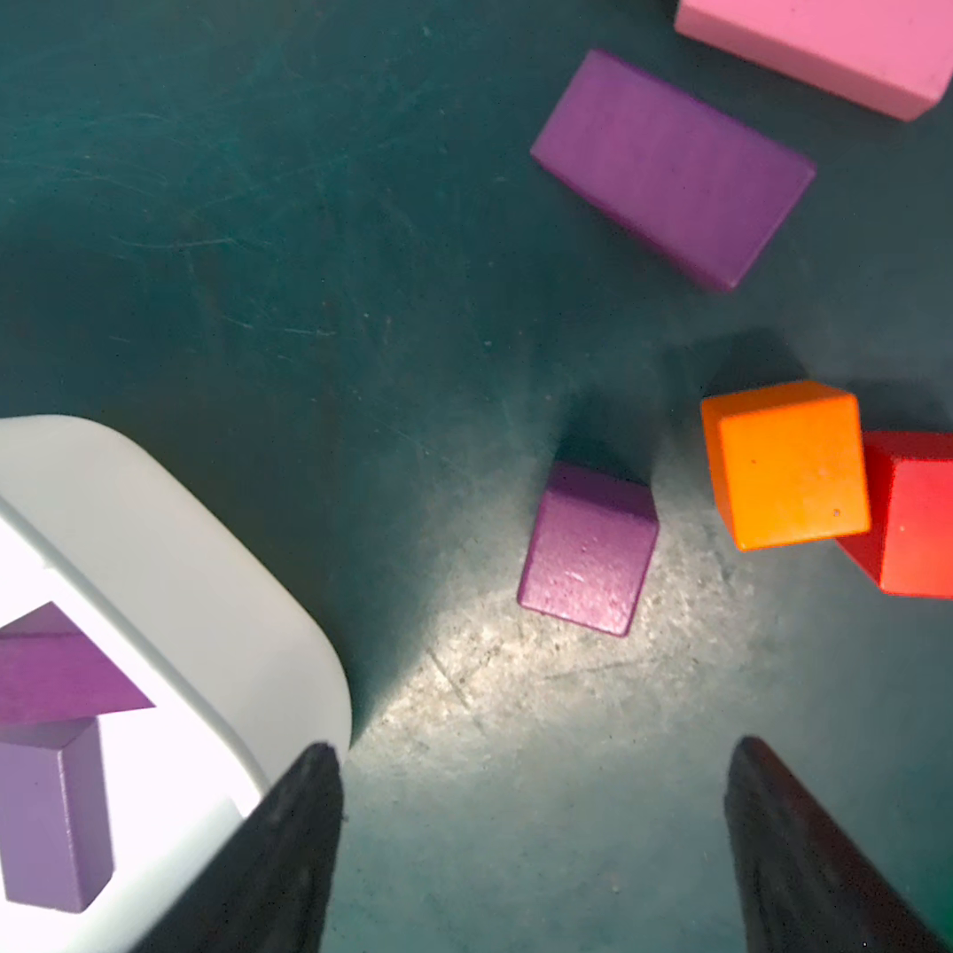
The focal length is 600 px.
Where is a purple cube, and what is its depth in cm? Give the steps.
Pixel: (664, 160)
Edge pixels: (558, 102), (773, 233)
Apparent size = √((773 - 558)² + (233 - 102)²) = 252 px
Actual size ≈ 6.2 cm
Distance from the camera = focal length · actual size / apparent size = 600 · 6.2 / 252 = 14.8 cm
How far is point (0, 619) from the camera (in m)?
0.20
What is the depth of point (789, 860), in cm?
7.9
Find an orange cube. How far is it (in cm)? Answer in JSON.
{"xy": [782, 434], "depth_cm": 13.2}
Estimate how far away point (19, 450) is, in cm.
14.2
